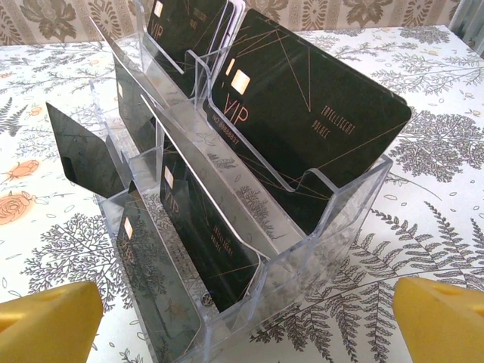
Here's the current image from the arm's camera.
From the wrist camera view, is the dark card located at (182, 26) on the gripper's left side? Answer yes or no. Answer: Yes
How far should the end effector advance along its axis to be level with the dark card located at (182, 26) (centimeters)? Just the number. Answer: 12.8
on the wrist cam picture how far up or down is the dark card located at (182, 26) from where the fingers aim
(in centimeters) Just the number. Use signs: + is down. Answer: -8.2
